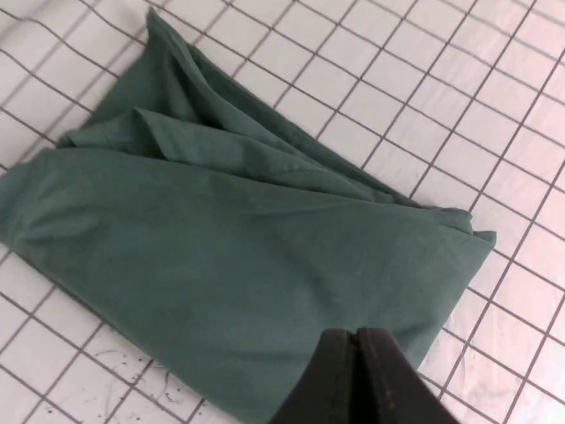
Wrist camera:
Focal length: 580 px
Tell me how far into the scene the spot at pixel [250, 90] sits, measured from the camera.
Looks like 51.8 centimetres.
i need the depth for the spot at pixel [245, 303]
41.4 centimetres, roughly.
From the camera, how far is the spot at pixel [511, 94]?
That's 50.5 centimetres.
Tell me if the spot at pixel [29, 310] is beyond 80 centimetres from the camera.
no
